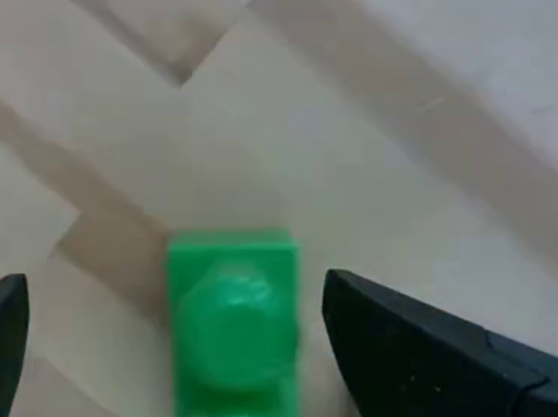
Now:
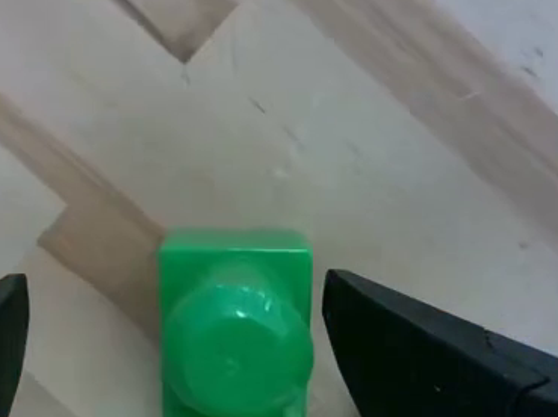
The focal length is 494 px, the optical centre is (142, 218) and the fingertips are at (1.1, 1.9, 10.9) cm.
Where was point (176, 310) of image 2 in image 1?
[183, 302]
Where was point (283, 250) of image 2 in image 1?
[275, 246]
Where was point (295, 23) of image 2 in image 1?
[277, 49]
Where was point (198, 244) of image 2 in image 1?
[201, 243]
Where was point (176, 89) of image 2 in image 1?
[173, 109]
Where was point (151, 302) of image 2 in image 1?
[159, 296]
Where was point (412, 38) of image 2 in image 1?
[378, 58]
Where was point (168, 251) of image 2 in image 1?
[175, 250]
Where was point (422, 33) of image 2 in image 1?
[387, 54]
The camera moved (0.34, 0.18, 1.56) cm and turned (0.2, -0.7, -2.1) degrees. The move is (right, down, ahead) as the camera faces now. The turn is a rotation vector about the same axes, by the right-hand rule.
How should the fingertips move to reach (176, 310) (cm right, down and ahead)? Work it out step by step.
In image 1: (183, 302)
Lens distortion: small
With the camera's turn undone = (183, 302) rotated by (-0.2, 0.7, 2.1) degrees = (186, 305)
Shift in x = 186 - 176 = 10 px
Pixels from centre = 186 - 142 = 44 px
Depth = (focal length * move right - pixels from centre * move ahead) / shift = (494 * 0.34 - 44 * 1.56) / 10 = (167.96 - 68.64) / 10 = 99.32 / 10 = 9.9 cm
Right of the camera = (x - centre x) * depth / focal length = (176 - 142) * 9.9 / 494 = 0.7 cm
Down from the camera = (y - centre y) * depth / focal length = (310 - 218) * 9.9 / 494 = 1.8 cm
From the fingertips = (right, down, depth) - fingertips = (0.7, 1.8, 9.9) - (1.1, 1.9, 10.9) = (-0.4, -0.1, -1.0) cm
If I closed now, would that point be between the fingertips? yes
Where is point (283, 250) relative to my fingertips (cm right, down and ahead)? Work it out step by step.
In image 1: (275, 246)
Lens distortion: small
With the camera's turn undone = (275, 246) rotated by (-0.2, 0.7, 2.1) degrees = (280, 253)
Shift in x = 280 - 283 = -3 px, too small to triangulate
Depth ≈ 9.8 cm
Right of the camera = (x - centre x) * depth / focal length = (283 - 142) * 9.8 / 494 = 2.8 cm
Down from the camera = (y - centre y) * depth / focal length = (250 - 218) * 9.8 / 494 = 0.6 cm
From the fingertips = (right, down, depth) - fingertips = (2.8, 0.6, 9.8) - (1.1, 1.9, 10.9) = (1.7, -1.3, -1.1) cm
If I closed now, would that point be between the fingertips? maybe
